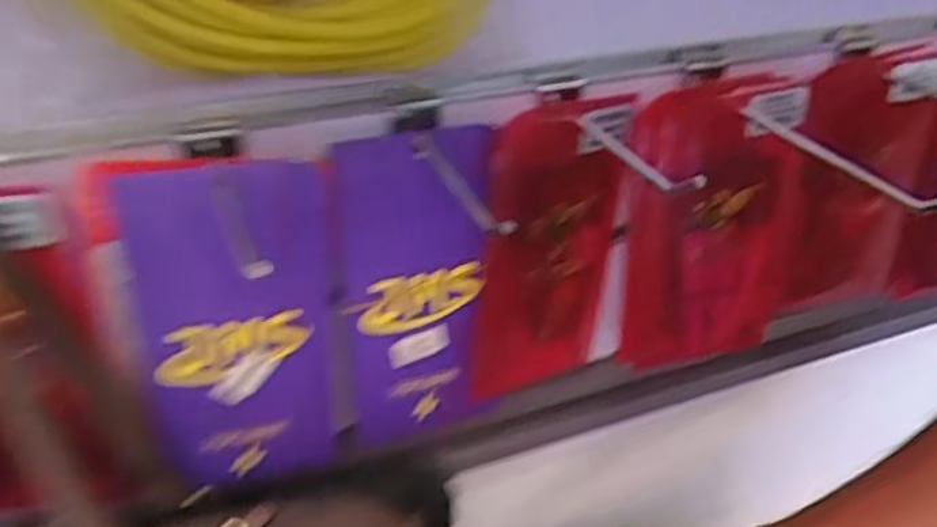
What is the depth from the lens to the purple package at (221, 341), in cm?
34.8
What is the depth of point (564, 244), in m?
0.40
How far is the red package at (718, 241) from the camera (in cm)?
42.9
